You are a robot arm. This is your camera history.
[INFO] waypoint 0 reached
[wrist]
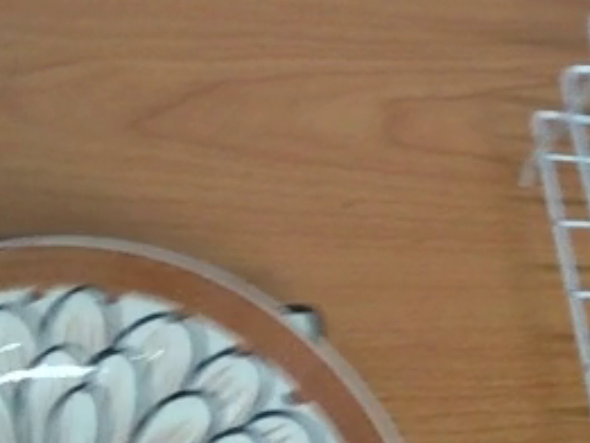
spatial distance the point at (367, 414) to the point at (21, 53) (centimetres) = 19.1
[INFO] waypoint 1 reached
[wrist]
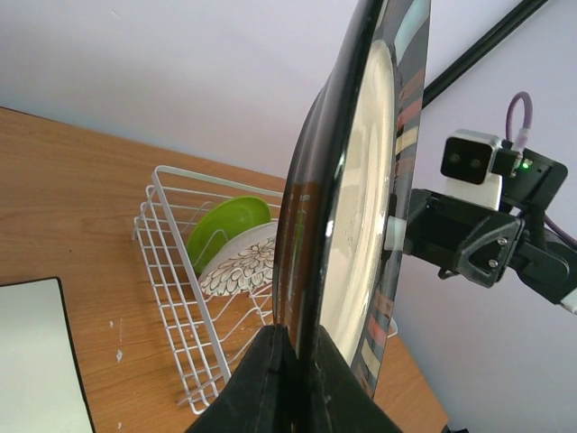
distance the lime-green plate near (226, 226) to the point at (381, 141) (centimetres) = 36.0
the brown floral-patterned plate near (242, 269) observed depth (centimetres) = 50.0
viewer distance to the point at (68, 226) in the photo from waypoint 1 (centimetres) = 44.7
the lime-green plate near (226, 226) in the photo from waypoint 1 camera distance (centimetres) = 52.1
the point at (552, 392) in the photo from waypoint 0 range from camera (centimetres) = 35.3
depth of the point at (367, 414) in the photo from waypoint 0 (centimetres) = 25.7
